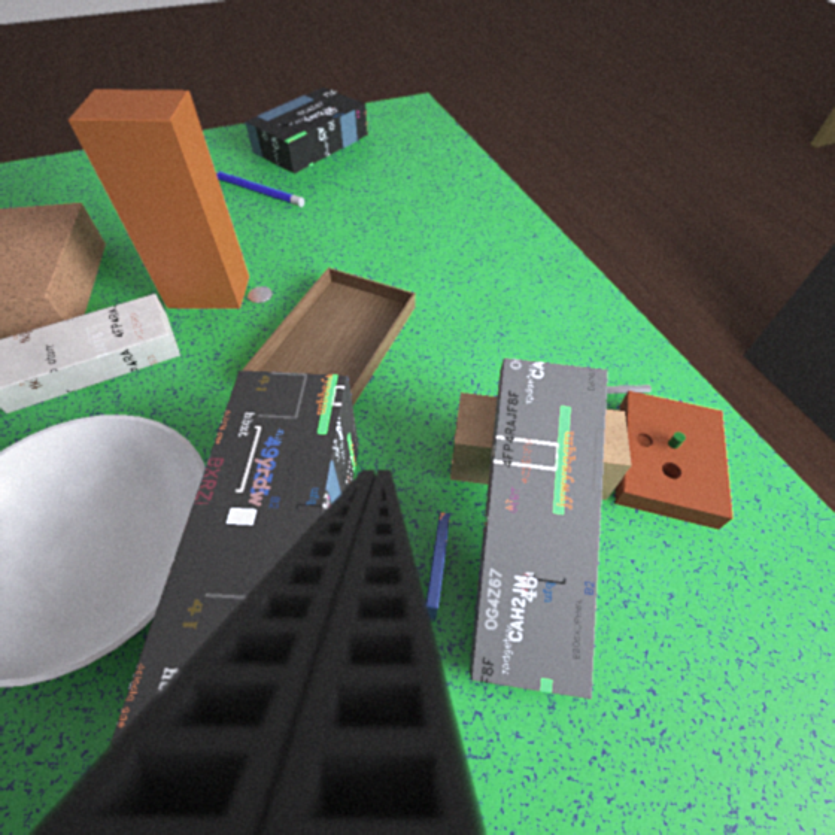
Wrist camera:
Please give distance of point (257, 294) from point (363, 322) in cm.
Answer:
10.2
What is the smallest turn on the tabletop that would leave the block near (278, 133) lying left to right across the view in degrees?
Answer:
50
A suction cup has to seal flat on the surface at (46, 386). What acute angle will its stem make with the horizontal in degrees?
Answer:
0
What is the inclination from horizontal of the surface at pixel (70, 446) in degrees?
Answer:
55
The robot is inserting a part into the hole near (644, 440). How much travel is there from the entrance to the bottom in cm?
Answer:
0.3
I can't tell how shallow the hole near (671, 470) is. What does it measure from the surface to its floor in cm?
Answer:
1.1
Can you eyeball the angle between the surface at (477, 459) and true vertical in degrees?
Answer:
0
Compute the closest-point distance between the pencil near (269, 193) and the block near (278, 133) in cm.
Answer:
4.4
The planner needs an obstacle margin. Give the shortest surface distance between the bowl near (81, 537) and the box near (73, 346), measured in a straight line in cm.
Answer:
6.8
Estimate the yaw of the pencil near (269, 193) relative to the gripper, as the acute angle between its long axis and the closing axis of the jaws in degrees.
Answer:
27
